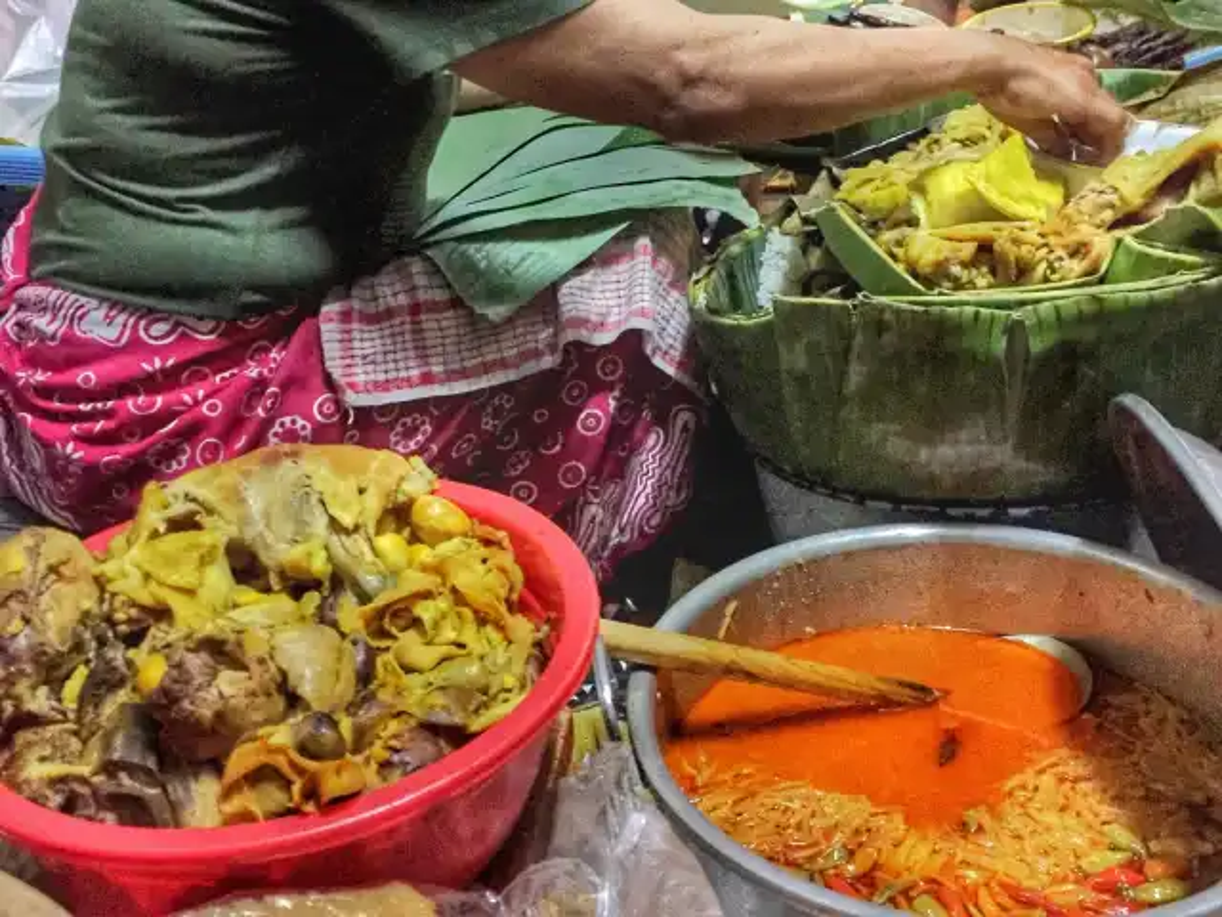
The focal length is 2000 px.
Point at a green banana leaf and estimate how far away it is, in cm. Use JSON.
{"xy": [554, 199], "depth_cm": 140.0}
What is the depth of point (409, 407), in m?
1.354
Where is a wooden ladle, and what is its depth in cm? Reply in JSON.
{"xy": [758, 667], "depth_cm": 117.4}
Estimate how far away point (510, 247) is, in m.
1.368
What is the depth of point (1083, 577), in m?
1.284
